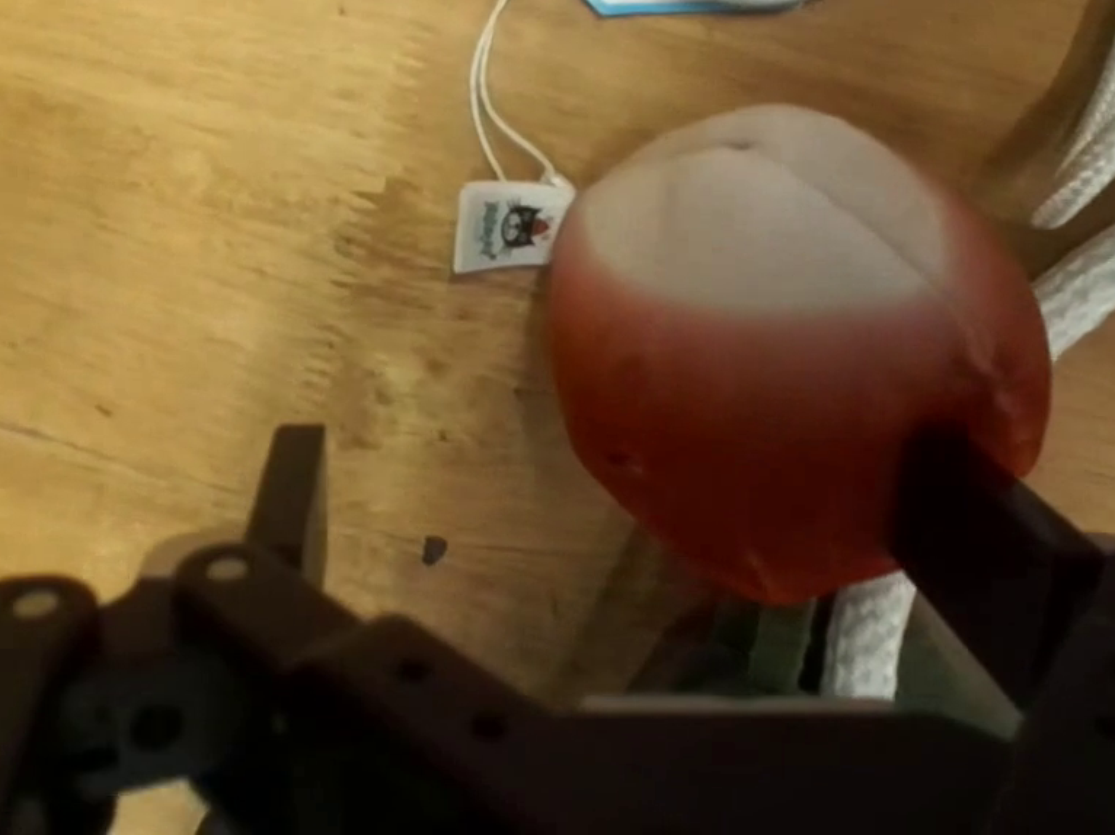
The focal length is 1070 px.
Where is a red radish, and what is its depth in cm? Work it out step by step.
Pixel: (794, 301)
Edge pixels: (598, 479), (973, 210)
Span in the image = sqrt((973 - 598)**2 + (479 - 210)**2) = 462 px
Actual span ~ 6.9 cm
Depth = focal length * actual span / span in the image = 1070 * 6.9 / 462 = 16.0 cm
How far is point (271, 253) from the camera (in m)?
0.223
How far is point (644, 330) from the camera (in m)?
0.163
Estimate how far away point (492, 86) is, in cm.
21.5
